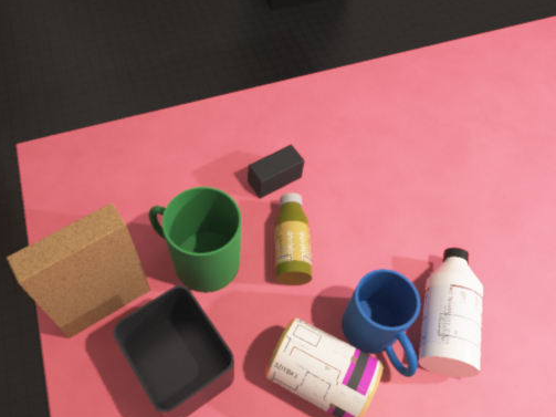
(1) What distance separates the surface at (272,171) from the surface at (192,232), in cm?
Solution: About 13.5 cm
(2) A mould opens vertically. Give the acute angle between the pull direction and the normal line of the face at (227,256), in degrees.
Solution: About 89°
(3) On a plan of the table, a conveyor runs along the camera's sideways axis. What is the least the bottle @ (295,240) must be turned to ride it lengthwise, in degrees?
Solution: About 89°
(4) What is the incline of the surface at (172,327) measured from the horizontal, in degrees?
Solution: About 0°
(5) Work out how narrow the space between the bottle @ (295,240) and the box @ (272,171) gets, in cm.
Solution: About 2.4 cm
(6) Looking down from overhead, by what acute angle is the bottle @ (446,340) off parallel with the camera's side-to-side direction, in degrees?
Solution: About 76°
